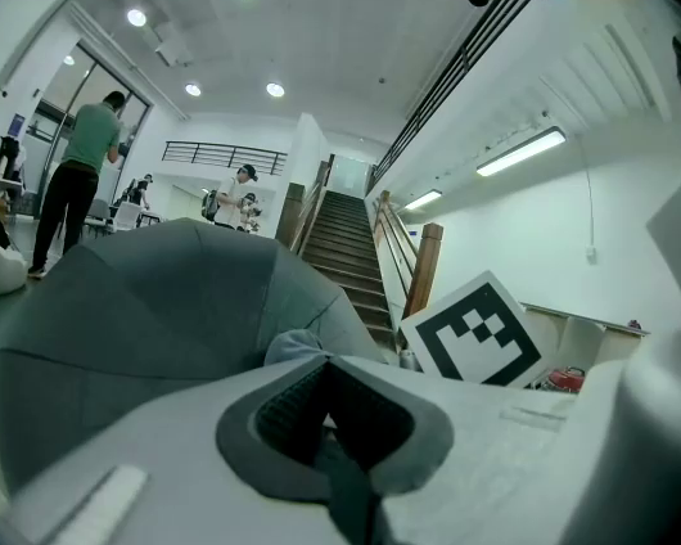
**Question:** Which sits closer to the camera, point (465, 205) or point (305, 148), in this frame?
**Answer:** point (305, 148)

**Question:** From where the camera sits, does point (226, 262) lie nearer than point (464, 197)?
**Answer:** Yes

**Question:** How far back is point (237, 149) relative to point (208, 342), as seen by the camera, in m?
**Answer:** 4.93

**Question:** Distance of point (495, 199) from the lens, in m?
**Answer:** 2.36

